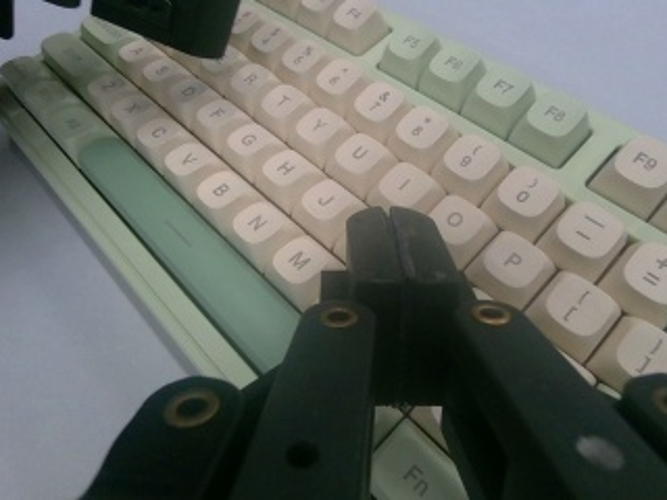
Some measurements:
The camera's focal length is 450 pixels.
1. I want to know how far point column 282, row 61 is from the camera. Round it.
It's about 17 centimeters away.
2. Where along the depth axis is point column 655, row 134, counting from the camera? Round it.
17 centimeters.
3. Under 25 centimeters from the camera, point column 99, row 313?
Yes
4. Which is the far one, point column 530, row 301 or point column 578, row 30?
Point column 578, row 30 lies farther out.
